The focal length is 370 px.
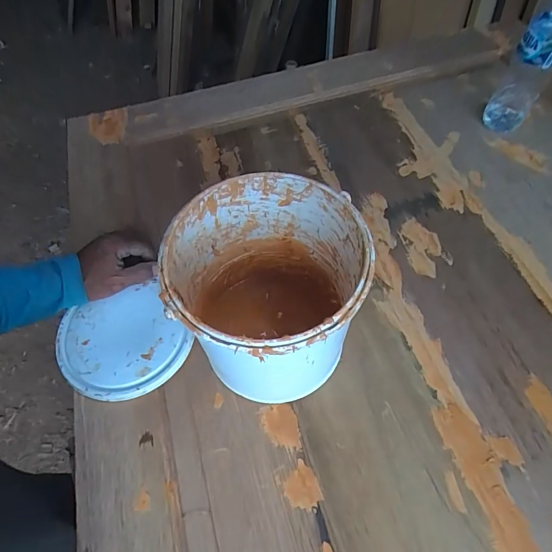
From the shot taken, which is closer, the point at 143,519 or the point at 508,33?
the point at 143,519

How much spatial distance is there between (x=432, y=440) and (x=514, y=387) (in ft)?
0.402

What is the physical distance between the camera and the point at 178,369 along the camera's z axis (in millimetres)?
446

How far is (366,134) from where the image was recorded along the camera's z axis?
66.4 centimetres

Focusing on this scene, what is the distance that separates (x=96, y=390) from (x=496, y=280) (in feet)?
1.745

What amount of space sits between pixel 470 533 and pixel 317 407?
0.612ft

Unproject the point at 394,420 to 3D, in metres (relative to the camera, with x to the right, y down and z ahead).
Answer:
(0.135, 0.165, 0.419)

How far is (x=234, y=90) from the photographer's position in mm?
758

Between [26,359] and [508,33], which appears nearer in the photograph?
[508,33]

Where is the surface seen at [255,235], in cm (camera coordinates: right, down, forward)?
(-2.5, -4.8, 43.6)

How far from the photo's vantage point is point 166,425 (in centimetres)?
41.7

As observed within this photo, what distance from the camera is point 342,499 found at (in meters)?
0.381

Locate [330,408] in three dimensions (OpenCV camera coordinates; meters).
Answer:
(0.063, 0.154, 0.426)

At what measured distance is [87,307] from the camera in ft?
1.564

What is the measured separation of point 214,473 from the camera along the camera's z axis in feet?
1.286

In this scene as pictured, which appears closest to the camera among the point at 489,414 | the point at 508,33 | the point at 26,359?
the point at 489,414

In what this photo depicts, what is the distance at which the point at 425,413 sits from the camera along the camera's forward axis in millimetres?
422

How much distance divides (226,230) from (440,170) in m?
0.414

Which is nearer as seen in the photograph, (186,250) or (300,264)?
(186,250)

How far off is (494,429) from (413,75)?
681 millimetres

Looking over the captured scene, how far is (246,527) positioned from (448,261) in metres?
0.419

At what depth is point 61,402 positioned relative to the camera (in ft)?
4.223

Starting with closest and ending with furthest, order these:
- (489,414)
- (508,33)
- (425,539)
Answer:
(425,539)
(489,414)
(508,33)
